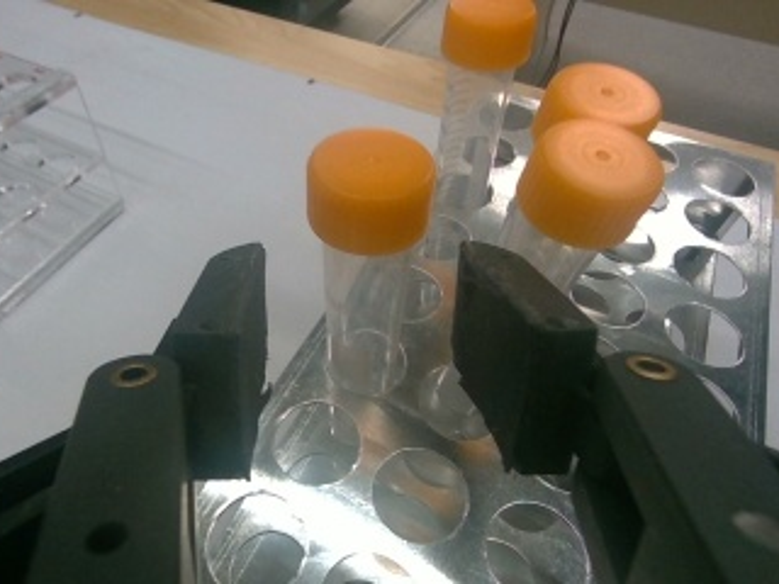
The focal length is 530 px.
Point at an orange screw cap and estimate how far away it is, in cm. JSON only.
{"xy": [490, 25], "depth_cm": 11.9}
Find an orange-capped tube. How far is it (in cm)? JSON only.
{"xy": [371, 164], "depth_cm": 8.3}
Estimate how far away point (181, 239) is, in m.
0.252
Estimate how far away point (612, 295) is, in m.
0.138
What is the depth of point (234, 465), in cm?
8.0
